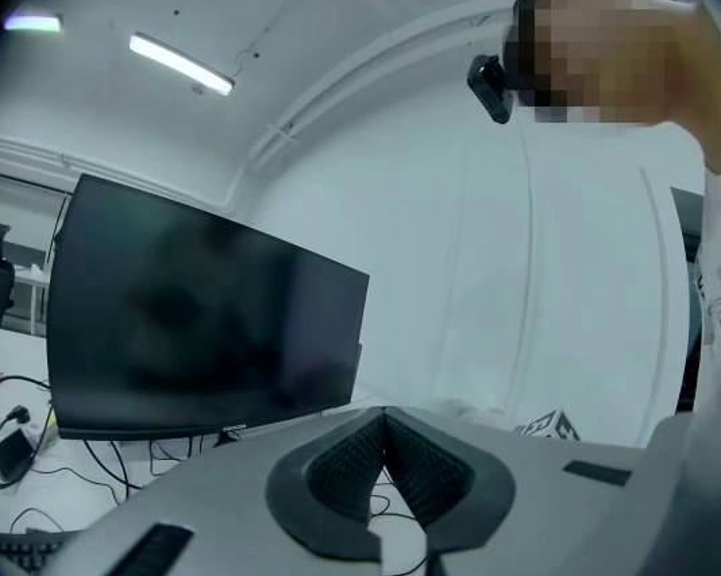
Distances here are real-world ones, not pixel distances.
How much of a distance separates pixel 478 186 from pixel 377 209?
0.586 metres

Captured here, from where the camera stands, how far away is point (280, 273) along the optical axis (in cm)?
38.4

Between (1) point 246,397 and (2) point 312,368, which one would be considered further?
(2) point 312,368

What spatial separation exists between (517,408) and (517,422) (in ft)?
0.187

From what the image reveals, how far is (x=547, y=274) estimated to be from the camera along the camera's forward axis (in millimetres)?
545

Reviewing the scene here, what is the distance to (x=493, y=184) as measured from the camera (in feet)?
2.444

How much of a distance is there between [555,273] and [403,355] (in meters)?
0.704

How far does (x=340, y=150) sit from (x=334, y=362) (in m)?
1.891

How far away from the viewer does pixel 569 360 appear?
435 mm

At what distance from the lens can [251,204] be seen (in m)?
2.975

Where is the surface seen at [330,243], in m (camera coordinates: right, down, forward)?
(-0.217, -0.317, 1.444)

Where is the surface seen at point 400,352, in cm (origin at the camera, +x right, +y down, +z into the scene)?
(17.9, 29.7, 88.5)

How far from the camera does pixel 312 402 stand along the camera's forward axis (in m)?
0.439

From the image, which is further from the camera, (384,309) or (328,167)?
(328,167)

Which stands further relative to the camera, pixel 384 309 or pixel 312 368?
pixel 384 309

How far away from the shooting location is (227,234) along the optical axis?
31.0cm

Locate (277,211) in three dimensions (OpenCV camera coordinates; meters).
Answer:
(-0.989, -0.916, 2.323)

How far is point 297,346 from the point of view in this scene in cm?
41.5

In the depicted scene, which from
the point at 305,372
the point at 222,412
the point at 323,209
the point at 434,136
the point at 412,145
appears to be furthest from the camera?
the point at 323,209

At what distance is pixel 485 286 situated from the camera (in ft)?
2.276

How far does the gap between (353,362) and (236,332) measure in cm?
31.4

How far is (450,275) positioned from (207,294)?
0.807 metres

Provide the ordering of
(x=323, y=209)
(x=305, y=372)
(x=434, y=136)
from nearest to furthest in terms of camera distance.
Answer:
(x=305, y=372)
(x=434, y=136)
(x=323, y=209)
